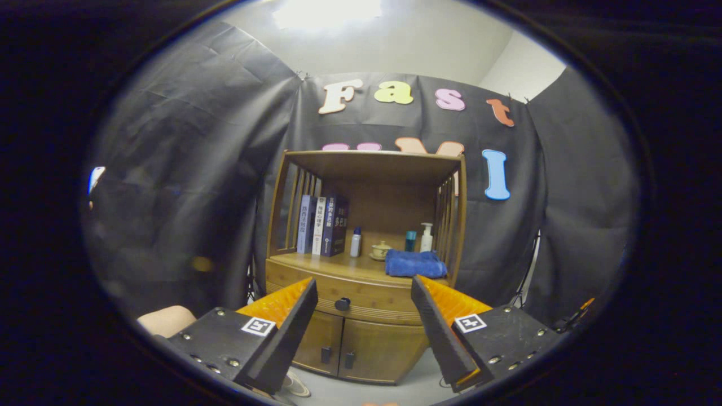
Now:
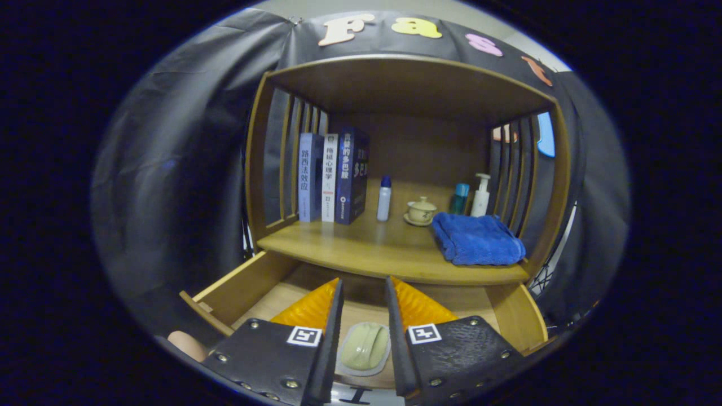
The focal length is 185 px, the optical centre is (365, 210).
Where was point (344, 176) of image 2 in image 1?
[328, 225]
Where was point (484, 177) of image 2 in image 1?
[427, 225]
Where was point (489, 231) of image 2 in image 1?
[422, 258]
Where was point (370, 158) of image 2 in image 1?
[349, 214]
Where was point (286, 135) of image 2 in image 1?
[294, 194]
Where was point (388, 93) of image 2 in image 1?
[359, 170]
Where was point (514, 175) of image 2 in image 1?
[445, 220]
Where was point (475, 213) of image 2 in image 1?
[421, 250]
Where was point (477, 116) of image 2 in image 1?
[426, 180]
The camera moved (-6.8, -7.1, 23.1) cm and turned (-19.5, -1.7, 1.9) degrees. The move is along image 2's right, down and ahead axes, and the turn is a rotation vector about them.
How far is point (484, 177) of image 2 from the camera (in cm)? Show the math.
Match in image 1: (427, 225)
Lens distortion: too large to triangulate
Depth ~ 42.4 cm
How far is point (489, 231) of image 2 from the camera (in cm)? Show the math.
Match in image 1: (422, 258)
Lens distortion: too large to triangulate
Depth ~ 32.3 cm
